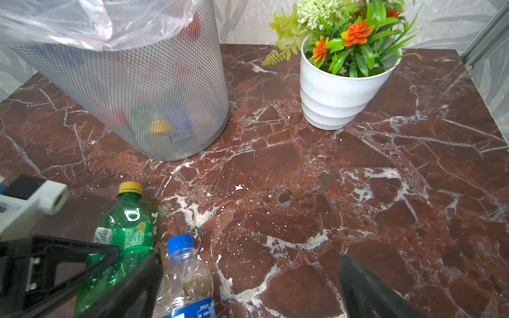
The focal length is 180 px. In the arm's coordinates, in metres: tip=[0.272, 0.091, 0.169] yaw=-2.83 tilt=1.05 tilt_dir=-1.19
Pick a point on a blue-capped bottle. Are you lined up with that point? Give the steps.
Blue-capped bottle: at (186, 289)
Spot straight below the gripper: (262, 275)
Offset right in the picture ≈ -0.078 m
Offset up in the picture ≈ -0.013 m
Picture right, in the arm's axes = (cos(yaw), sin(yaw)) = (cos(-2.83), sin(-2.83)) = (-0.952, -0.307)
Picture up, in the arm's axes = (-sin(yaw), cos(yaw)) = (0.307, -0.952)
Move = offset right × picture right + offset up × picture up = -0.078 × (-0.952, -0.307) + (-0.013) × (0.307, -0.952) = (0.070, 0.036) m
New position = tip + move = (0.272, 0.091) + (0.070, 0.036) = (0.342, 0.127) m
Distance to move = √(0.070² + 0.036²) = 0.079 m
Lined up (within 0.02 m)? 0.079 ≥ 0.02, so no
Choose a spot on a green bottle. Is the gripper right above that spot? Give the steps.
Green bottle: at (124, 229)
Spot straight below the gripper: (262, 275)
Offset right in the picture ≈ -0.175 m
Offset up in the picture ≈ 0.050 m
Picture right, in the arm's axes = (cos(yaw), sin(yaw)) = (cos(-2.83), sin(-2.83)) = (-0.952, -0.307)
Picture up, in the arm's axes = (-sin(yaw), cos(yaw)) = (0.307, -0.952)
Move = offset right × picture right + offset up × picture up = -0.175 × (-0.952, -0.307) + 0.050 × (0.307, -0.952) = (0.182, 0.006) m
New position = tip + move = (0.272, 0.091) + (0.182, 0.006) = (0.454, 0.097) m
Distance to move = √(0.182² + 0.006²) = 0.182 m
Lined up (within 0.02 m)? 0.182 ≥ 0.02, so no
